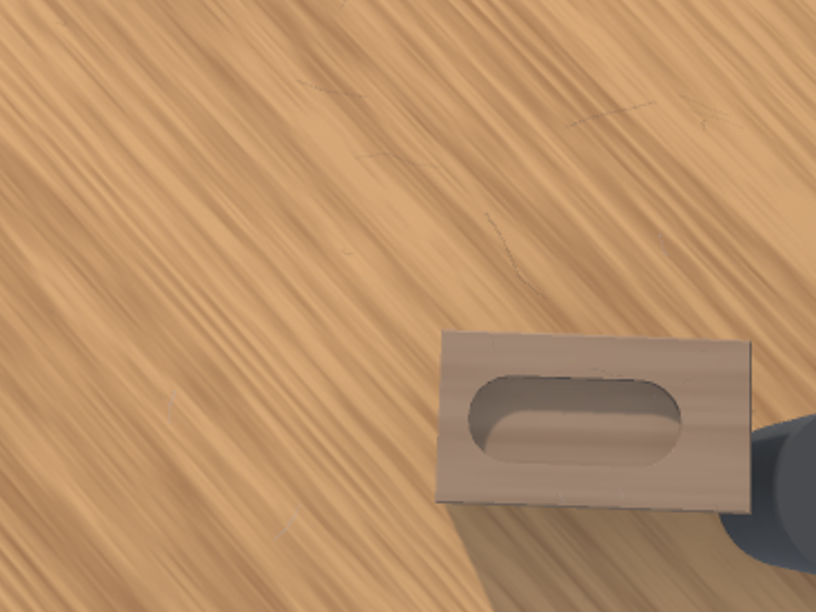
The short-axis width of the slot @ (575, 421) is 0.7 in.
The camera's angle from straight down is 10°.
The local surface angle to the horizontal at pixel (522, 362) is 1°.
